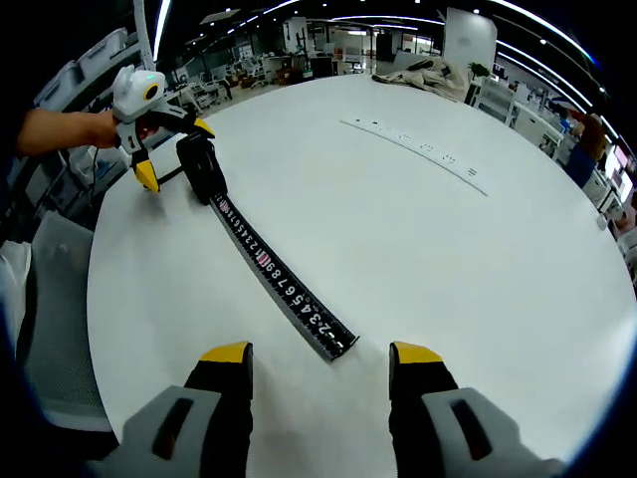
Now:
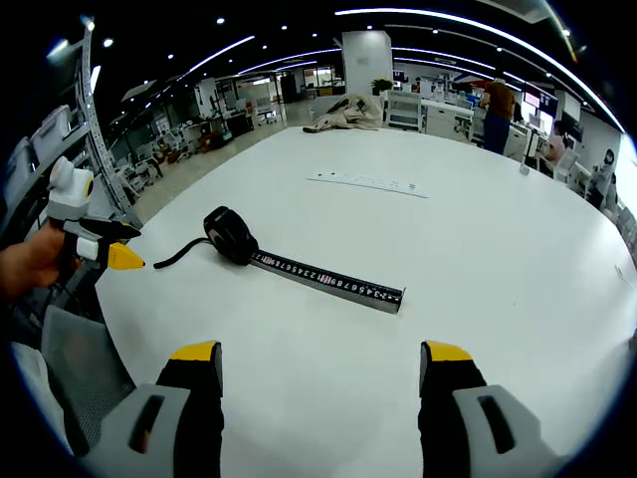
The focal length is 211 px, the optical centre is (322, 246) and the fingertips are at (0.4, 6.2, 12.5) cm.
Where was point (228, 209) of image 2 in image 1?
[202, 133]
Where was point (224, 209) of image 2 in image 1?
[199, 133]
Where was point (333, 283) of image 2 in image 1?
[269, 269]
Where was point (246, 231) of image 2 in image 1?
[211, 161]
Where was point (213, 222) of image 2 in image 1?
[181, 147]
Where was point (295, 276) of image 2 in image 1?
[236, 238]
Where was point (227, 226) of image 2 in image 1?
[195, 152]
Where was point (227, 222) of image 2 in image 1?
[195, 147]
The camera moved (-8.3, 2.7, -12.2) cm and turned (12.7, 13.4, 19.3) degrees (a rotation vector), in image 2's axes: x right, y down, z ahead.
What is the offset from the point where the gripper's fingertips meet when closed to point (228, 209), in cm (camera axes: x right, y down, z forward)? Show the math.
Same point in image 1: (202, 133)
Lens distortion: too large to triangulate
Depth ≈ 30.2 cm
Right of the camera ≈ -14.6 cm
Down from the camera ≈ -5.8 cm
Offset = (right, down, depth) - fingertips = (-14.6, -5.8, 30.2) - (0.4, 6.2, 12.5) = (-15.0, -12.0, 17.7) cm
Between the fingers? no
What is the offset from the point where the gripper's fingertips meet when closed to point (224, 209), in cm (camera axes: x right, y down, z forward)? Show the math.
Same point in image 1: (199, 133)
Lens distortion: too large to triangulate
Depth ≈ 30.2 cm
Right of the camera ≈ -15.3 cm
Down from the camera ≈ -5.8 cm
Offset = (right, down, depth) - fingertips = (-15.3, -5.8, 30.2) - (0.4, 6.2, 12.5) = (-15.7, -12.0, 17.7) cm
Between the fingers? no
